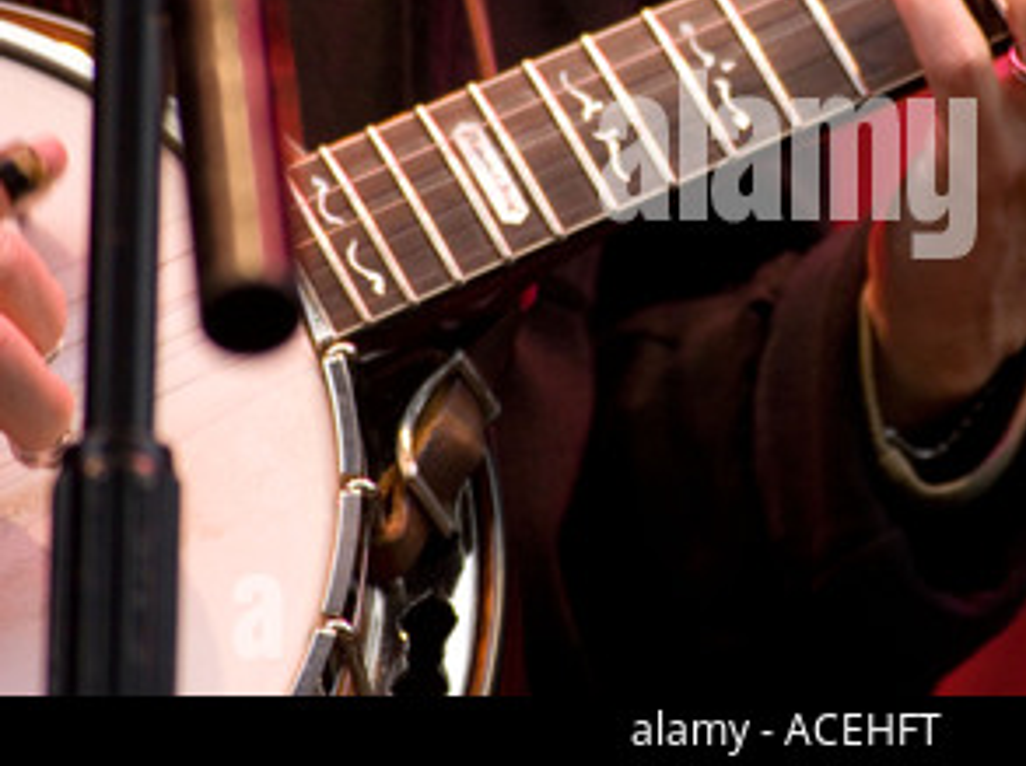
### Could you estimate how far the point at (323, 162) is from the camera, in mm? Roughly is fine. Digits only.
1011

### please estimate depth for the fret wire at (414, 204)
In mm, please. Roughly is fine. Digits only.
1007

### Straight-line distance, the fret wire at (414, 204) to the point at (453, 250), in mm? Roughly is fine. Digits only.
17

### Tell me the distance from the camera to the point at (635, 592). In mm, please. Roughly is fine. Digits only.
1089

### Need depth of the point at (453, 250) from the camera. In mm, please. Roughly is fine. Digits only.
1003

### Find the real distance, not the image one, between the point at (323, 162) and the point at (260, 487). In mm, please. Roughly is fine. Digits only.
102

### Taking 420mm as the threshold, is the point at (260, 487) beyond it from the camera? Write 1 for yes and 0 for no.
1

